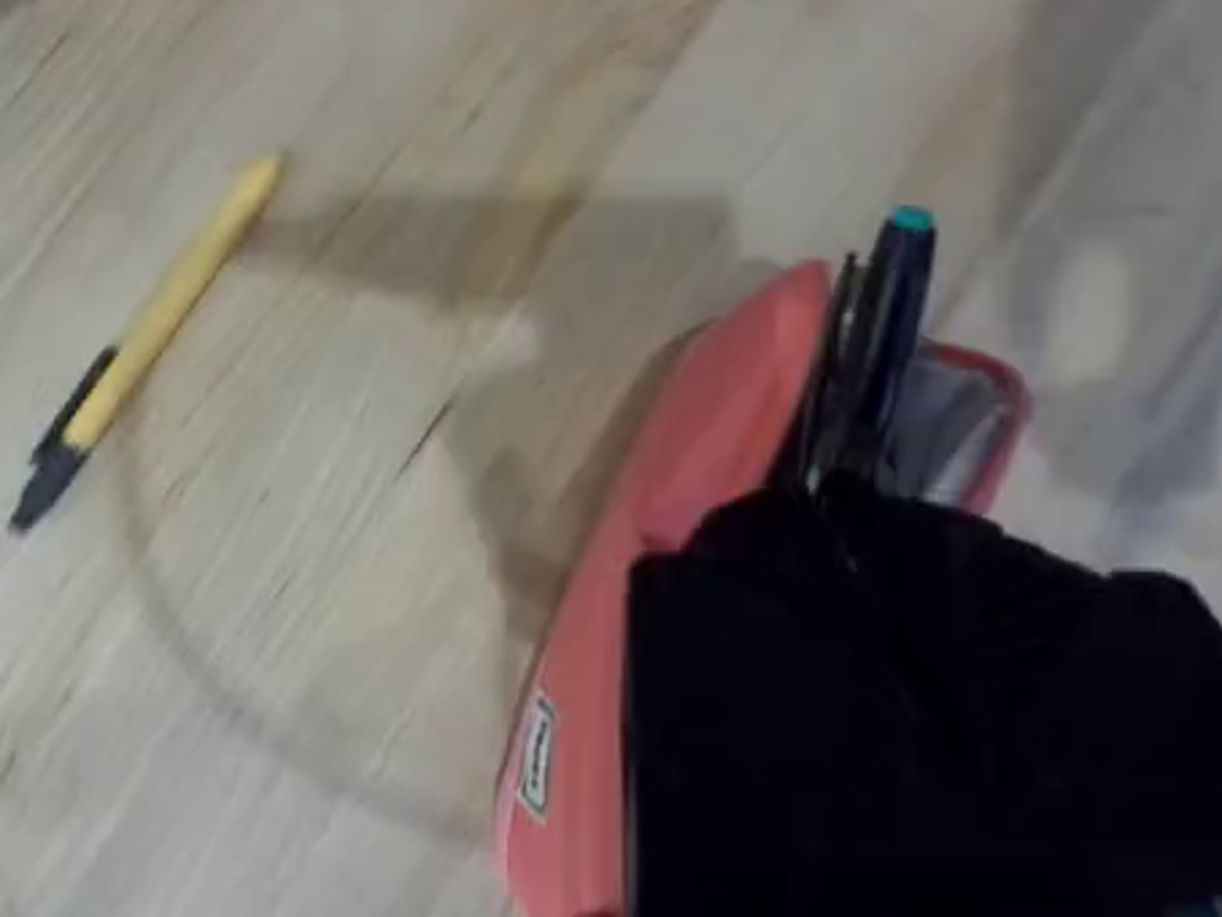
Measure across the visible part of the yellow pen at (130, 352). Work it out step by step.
True size ≈ 14.7 cm
Opposite edges: (9, 525), (269, 157)
Size in pixels = √((269 - 9)² + (525 - 157)²) = 451 px
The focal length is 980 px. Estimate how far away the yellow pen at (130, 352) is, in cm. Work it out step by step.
Depth = focal length × true size / size in pixels = 980 × 14.7 / 451 = 31.9 cm
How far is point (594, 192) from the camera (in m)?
0.346
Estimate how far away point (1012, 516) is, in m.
0.370
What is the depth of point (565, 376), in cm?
34.7
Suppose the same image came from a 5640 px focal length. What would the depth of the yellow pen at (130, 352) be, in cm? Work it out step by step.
Depth = focal length × true size / size in pixels = 5640 × 14.7 / 451 = 183.8 cm
